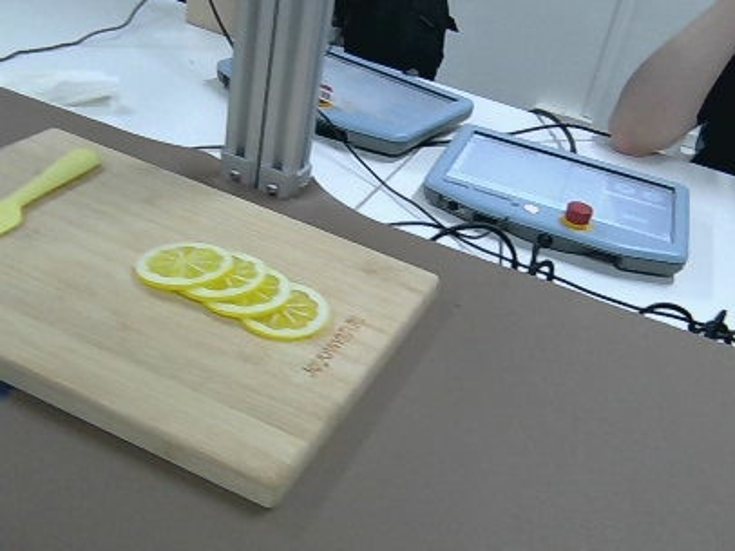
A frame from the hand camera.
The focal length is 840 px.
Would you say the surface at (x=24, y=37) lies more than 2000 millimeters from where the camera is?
no
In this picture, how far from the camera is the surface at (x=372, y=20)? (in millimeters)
1443
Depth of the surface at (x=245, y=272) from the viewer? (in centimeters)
52
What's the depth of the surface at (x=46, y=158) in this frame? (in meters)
0.62
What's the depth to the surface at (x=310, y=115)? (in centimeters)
64
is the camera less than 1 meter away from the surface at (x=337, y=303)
yes
